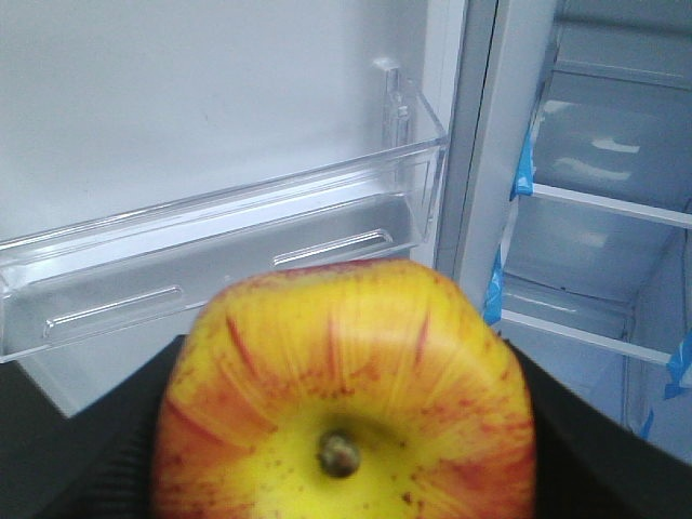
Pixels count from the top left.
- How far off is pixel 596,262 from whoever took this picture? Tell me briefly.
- Roughly 1.121 m.
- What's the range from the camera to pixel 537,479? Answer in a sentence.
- Its depth is about 0.085 m.
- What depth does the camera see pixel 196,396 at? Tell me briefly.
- Roughly 0.083 m from the viewpoint.
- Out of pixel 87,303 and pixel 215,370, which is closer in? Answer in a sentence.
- The nearer one is pixel 215,370.
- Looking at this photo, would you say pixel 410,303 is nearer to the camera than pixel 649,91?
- Yes
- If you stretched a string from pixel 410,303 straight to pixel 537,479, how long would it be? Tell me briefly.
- About 0.034 m.
